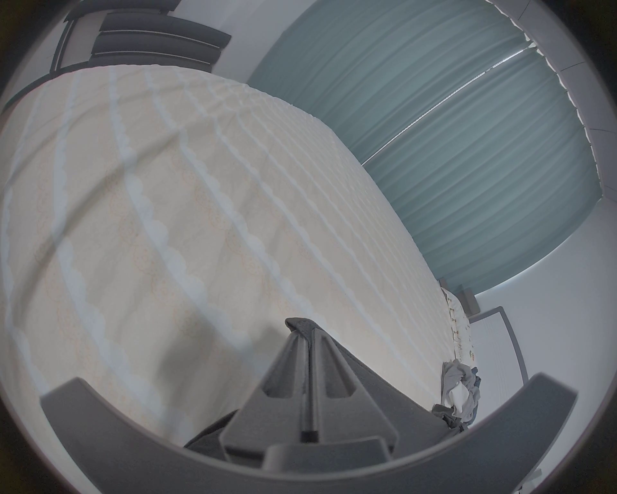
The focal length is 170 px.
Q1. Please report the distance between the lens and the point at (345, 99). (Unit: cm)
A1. Roughly 110.8 cm from the viewpoint.

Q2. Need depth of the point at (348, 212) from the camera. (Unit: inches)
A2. 15.6 in from the camera.

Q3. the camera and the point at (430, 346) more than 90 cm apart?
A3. no

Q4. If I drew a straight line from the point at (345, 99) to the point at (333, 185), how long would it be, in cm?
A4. Roughly 132.0 cm in a straight line.

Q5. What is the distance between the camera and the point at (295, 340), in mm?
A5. Approximately 82 mm.

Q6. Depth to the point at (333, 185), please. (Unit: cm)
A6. Maybe 41.4 cm.

